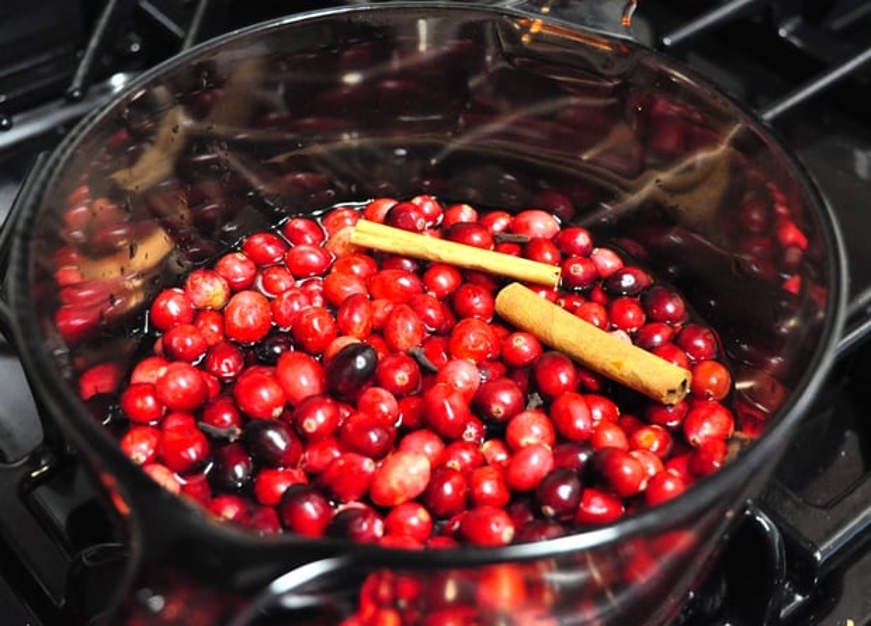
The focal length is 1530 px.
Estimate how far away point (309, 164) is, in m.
0.552
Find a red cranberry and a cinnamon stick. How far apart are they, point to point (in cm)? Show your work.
Red cranberry: at (399, 479), depth ≈ 44.5 cm
Cinnamon stick: at (451, 253), depth ≈ 52.2 cm
Offset in the image plane ≈ 7.1 cm
Depth offset = 52.2 − 44.5 = 7.7 cm
Total distance = √(offset in the image plane² + depth offset²) = √(7.1² + 7.7²) = 10.5 cm
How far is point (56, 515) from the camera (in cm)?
46.2
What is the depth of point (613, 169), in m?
0.542
